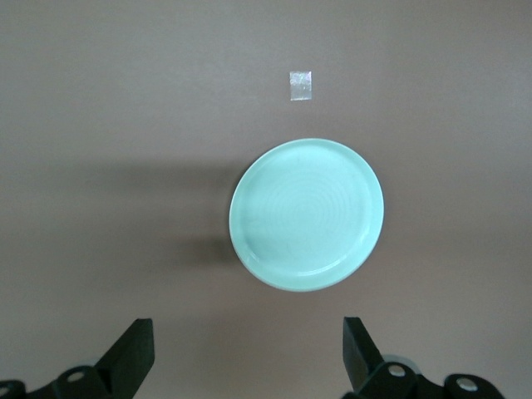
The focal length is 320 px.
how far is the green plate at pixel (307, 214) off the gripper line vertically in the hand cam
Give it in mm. Up 28mm
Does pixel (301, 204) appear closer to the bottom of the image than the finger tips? No
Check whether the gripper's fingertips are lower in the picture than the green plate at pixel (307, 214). Yes
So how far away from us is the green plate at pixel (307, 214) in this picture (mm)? 387mm
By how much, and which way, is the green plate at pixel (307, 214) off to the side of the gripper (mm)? Right 56mm
